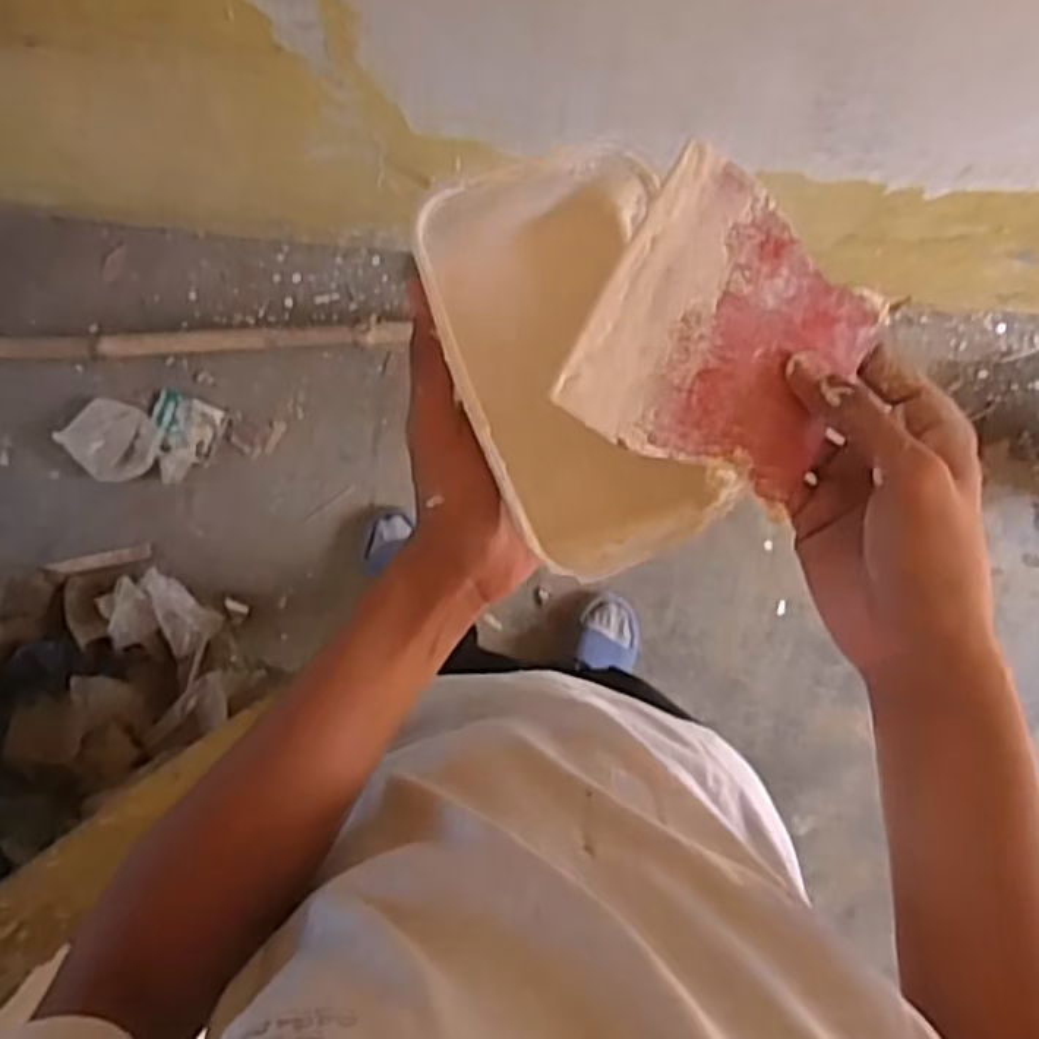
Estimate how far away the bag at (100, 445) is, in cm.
154.4
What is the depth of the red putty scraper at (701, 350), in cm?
36.1
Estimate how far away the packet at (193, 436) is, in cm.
156.0
